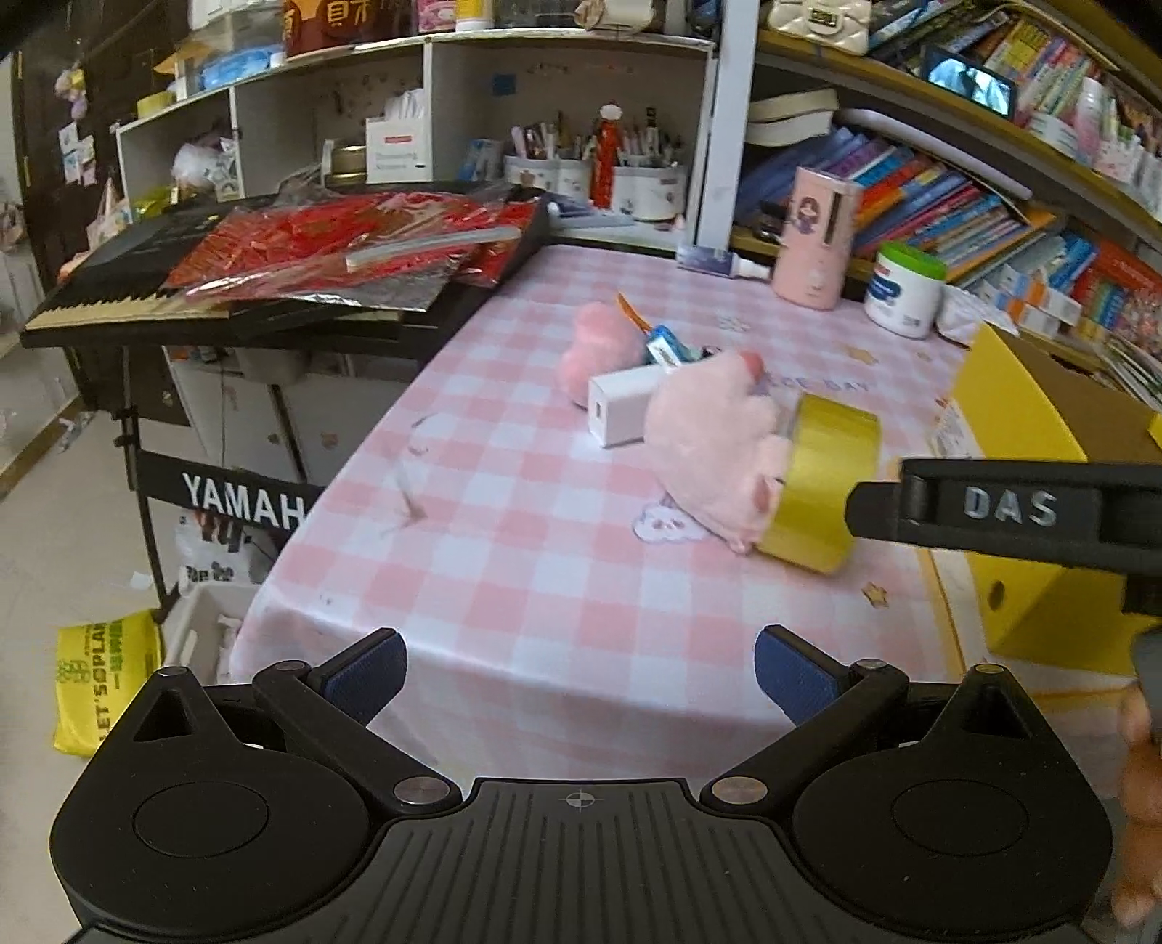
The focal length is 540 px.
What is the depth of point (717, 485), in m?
0.269
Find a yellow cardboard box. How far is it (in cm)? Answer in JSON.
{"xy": [1014, 404], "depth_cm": 26.2}
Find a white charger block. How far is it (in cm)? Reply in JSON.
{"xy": [619, 398], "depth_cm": 32.6}
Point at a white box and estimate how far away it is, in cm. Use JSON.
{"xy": [397, 142], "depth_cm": 68.1}
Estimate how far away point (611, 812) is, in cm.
5.6
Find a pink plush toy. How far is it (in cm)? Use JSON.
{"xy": [607, 342], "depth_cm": 36.1}
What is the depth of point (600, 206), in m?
0.628
